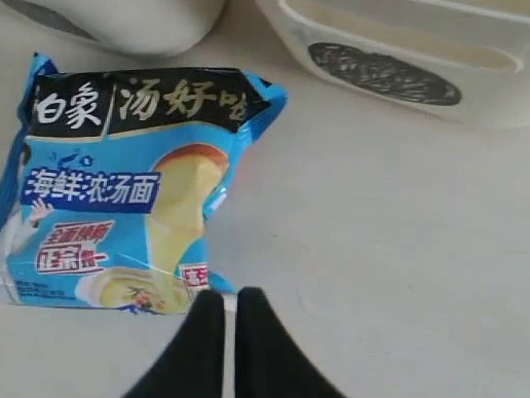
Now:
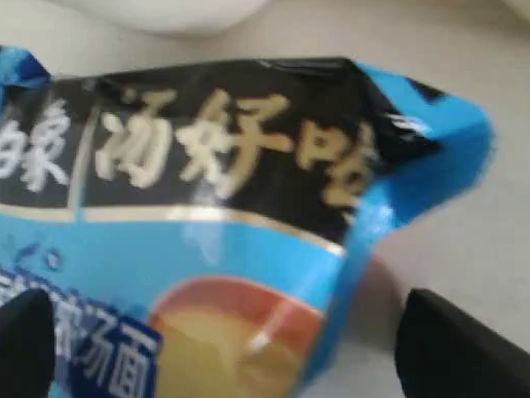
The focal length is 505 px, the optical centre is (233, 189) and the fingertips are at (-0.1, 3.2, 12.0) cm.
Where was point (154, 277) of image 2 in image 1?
[153, 153]
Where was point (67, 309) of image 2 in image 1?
[97, 181]
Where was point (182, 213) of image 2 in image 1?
[167, 127]
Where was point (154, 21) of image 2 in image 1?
[136, 49]
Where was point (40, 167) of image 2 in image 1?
[81, 116]
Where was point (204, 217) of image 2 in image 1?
[179, 126]
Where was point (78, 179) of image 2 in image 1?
[108, 120]
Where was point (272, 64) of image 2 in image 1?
[204, 69]
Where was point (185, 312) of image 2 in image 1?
[172, 160]
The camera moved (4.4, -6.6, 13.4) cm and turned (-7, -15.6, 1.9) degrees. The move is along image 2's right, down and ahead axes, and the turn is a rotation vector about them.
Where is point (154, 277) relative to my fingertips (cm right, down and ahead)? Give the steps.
In image 1: (153, 153)
Lens distortion: small
Corrected for the turn = (153, 153) rotated by (7, 15.6, -1.9) degrees = (289, 91)
Parallax in y = 91 - 277 = -186 px
Pixels from centre = 91 - 189 = -98 px
Depth = (focal length * move down - pixels from centre * move ahead) / parallax = (505 * (-6.6) - (-98) * 13.4) / (-186) = (-3333 - (-1313.2)) / (-186) = -2019.8 / (-186) = 10.9 cm
Right of the camera = (x - centre x) * depth / focal length = (154 - 233) * 10.9 / 505 = -1.7 cm
Down from the camera = (y - centre y) * depth / focal length = (277 - 189) * 10.9 / 505 = 1.9 cm
Offset = (right, down, depth) - fingertips = (-1.7, 1.9, 10.9) - (-0.1, 3.2, 12.0) = (-1.6, -1.3, -1.1) cm
Between the fingers? maybe
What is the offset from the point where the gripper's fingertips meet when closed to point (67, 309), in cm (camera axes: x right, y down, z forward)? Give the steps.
In image 1: (97, 181)
Lens distortion: small
Corrected for the turn = (97, 181) rotated by (7, 15.6, -1.9) degrees = (236, 122)
Parallax in y = 122 - 309 = -187 px
Pixels from centre = 122 - 189 = -67 px
Depth = (focal length * move down - pixels from centre * move ahead) / parallax = (505 * (-6.6) - (-67) * 13.4) / (-187) = (-3333 - (-897.8)) / (-187) = -2435.2 / (-187) = 13.0 cm
Right of the camera = (x - centre x) * depth / focal length = (67 - 233) * 13.0 / 505 = -4.3 cm
Down from the camera = (y - centre y) * depth / focal length = (309 - 189) * 13.0 / 505 = 3.1 cm
Offset = (right, down, depth) - fingertips = (-4.3, 3.1, 13.0) - (-0.1, 3.2, 12.0) = (-4.2, -0.1, 1.0) cm
Between the fingers? maybe
